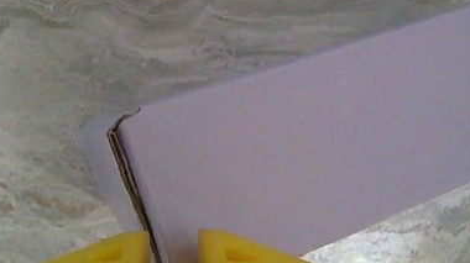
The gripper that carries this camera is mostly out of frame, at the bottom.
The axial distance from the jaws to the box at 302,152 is 2.3 centimeters.
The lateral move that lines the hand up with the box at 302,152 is 2.9 centimeters right.
